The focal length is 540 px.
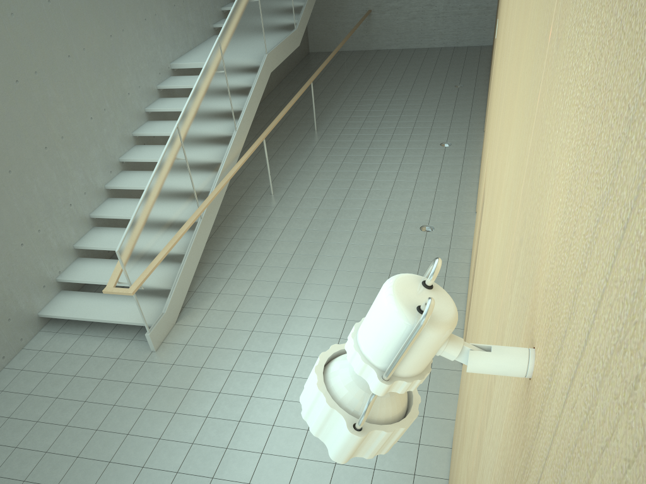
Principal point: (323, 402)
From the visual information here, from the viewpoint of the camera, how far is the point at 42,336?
19.9 feet

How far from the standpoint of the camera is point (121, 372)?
5491 mm

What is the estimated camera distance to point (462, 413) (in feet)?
8.14

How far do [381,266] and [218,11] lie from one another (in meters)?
6.40

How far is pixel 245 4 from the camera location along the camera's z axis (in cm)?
687

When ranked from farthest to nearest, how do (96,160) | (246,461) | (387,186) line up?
(387,186) → (96,160) → (246,461)

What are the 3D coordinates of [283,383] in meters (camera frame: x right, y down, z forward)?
(-0.38, -0.18, 5.16)

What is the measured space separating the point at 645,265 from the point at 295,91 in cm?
1355

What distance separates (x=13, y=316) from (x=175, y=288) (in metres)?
1.74

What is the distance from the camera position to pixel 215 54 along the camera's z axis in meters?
6.25

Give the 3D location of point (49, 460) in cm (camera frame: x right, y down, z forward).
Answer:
(-240, 52, 471)

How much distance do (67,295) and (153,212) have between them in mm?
1727

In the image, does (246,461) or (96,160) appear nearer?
(246,461)

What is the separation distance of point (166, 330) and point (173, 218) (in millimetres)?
1205

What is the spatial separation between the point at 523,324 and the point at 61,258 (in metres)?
6.86

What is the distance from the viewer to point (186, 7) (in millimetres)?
8337

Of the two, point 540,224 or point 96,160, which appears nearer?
point 540,224

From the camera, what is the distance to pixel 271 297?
6228 mm

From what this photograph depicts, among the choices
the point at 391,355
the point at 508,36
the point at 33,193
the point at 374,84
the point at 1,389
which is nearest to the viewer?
the point at 391,355

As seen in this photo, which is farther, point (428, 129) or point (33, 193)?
point (428, 129)

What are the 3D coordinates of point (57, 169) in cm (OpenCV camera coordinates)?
(-304, -266, 614)

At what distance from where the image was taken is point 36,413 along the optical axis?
16.9 feet

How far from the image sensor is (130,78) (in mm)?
7207
